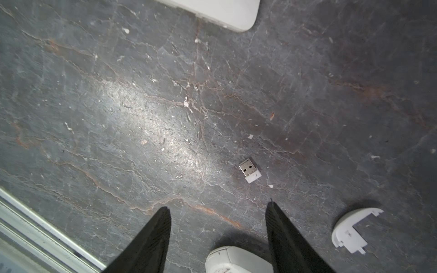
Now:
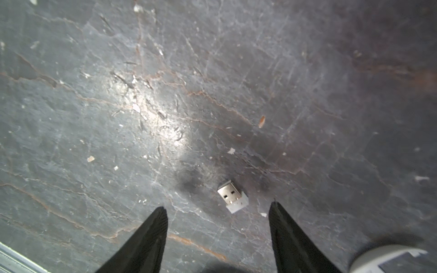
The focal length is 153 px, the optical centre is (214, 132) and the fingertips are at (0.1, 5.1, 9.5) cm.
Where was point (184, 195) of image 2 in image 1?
[212, 171]
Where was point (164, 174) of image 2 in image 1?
[200, 154]
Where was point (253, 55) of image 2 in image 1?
[268, 73]
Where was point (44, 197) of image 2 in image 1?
[97, 174]
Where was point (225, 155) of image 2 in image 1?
[246, 140]
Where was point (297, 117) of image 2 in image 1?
[295, 113]
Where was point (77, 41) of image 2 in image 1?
[152, 58]
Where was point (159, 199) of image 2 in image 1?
[193, 174]
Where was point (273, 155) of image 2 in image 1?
[279, 140]
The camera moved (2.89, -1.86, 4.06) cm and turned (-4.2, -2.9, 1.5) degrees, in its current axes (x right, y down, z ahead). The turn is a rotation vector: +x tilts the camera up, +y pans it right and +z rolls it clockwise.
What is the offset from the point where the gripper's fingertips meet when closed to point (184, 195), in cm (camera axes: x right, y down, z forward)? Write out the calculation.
Same point in image 1: (212, 171)
Lens distortion: small
Without the rotation = (212, 171) rotated by (4.2, 2.9, -1.5) degrees = (221, 159)
Shift in x = 221 - 184 = 37 px
Pixels from centre = 221 - 214 = 7 px
Depth = (focal length * move right - pixels from centre * move ahead) / shift = (153 * 2.89 - 7 * 4.06) / 37 = (442.17 - 28.42) / 37 = 413.75 / 37 = 11.2 cm
Right of the camera ~ -2.3 cm
Down from the camera ~ 4.3 cm
Offset = (right, down, depth) - fingertips = (-2.3, 4.3, 11.2) - (0.1, 5.1, 9.5) = (-2.4, -0.8, 1.7) cm
Between the fingers? no
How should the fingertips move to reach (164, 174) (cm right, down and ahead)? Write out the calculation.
Same point in image 1: (200, 154)
Lens distortion: small
Without the rotation = (200, 154) rotated by (4.2, 2.9, -1.5) degrees = (208, 143)
Shift in x = 208 - 164 = 44 px
Pixels from centre = 208 - 214 = -6 px
Depth = (focal length * move right - pixels from centre * move ahead) / shift = (153 * 2.89 - (-6) * 4.06) / 44 = (442.17 - (-24.36)) / 44 = 466.53 / 44 = 10.6 cm
Right of the camera ~ -3.5 cm
Down from the camera ~ 2.7 cm
Offset = (right, down, depth) - fingertips = (-3.5, 2.7, 10.6) - (0.1, 5.1, 9.5) = (-3.6, -2.4, 1.1) cm
Between the fingers? no
